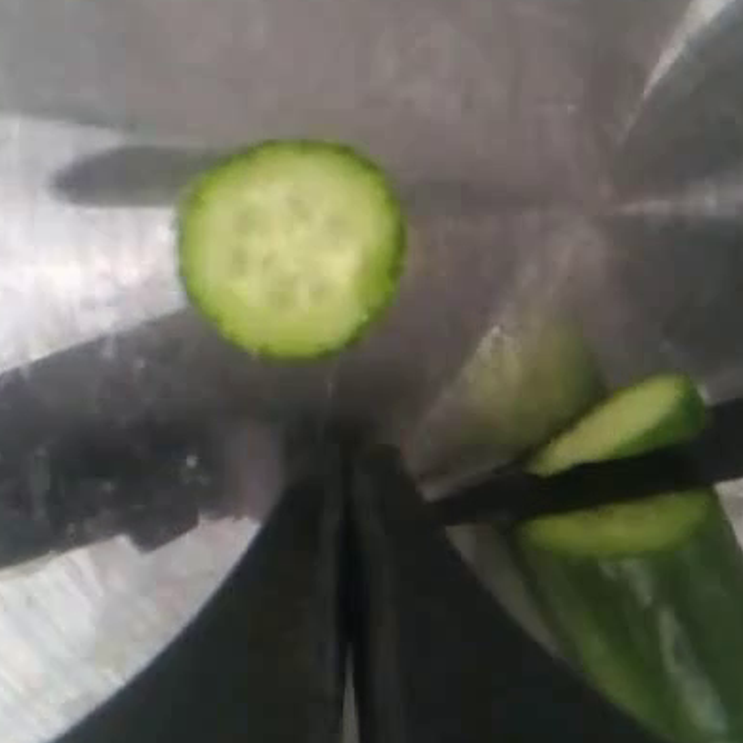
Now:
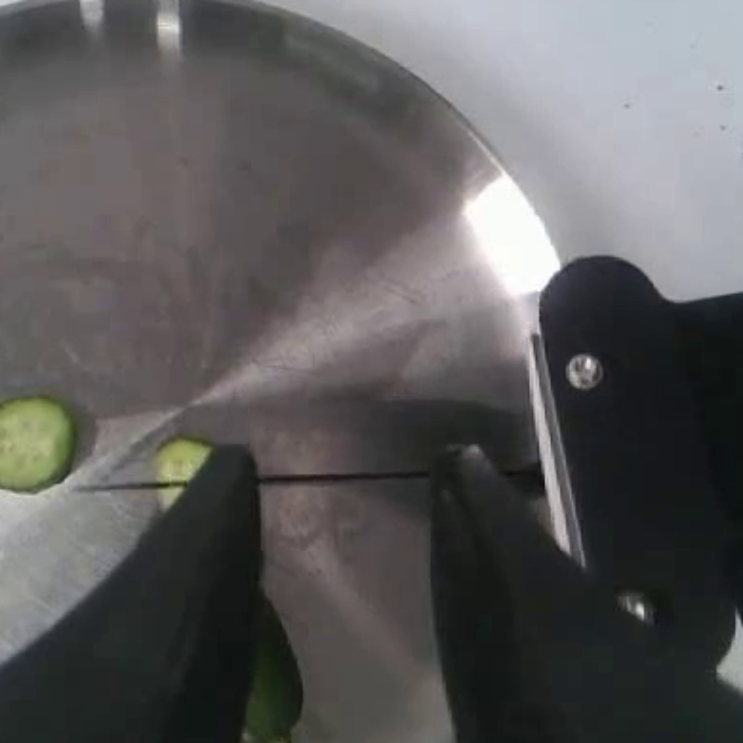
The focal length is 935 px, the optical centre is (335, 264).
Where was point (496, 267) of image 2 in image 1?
out of view
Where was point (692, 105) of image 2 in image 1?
out of view
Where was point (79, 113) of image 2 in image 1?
out of view
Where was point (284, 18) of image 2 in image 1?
out of view
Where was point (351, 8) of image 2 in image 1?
out of view
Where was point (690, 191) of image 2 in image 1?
out of view
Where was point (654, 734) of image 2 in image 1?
on the gripper
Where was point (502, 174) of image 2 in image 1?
out of view
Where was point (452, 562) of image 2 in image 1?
on the gripper
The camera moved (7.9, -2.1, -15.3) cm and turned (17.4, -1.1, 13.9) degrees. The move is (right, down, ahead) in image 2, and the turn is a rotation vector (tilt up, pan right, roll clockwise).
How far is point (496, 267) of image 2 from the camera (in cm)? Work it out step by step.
Same point in image 1: out of view, so can't triangulate
Depth ≈ 31.6 cm
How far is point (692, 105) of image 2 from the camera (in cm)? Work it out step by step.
Same point in image 1: out of view, so can't triangulate
Depth ≈ 35.8 cm
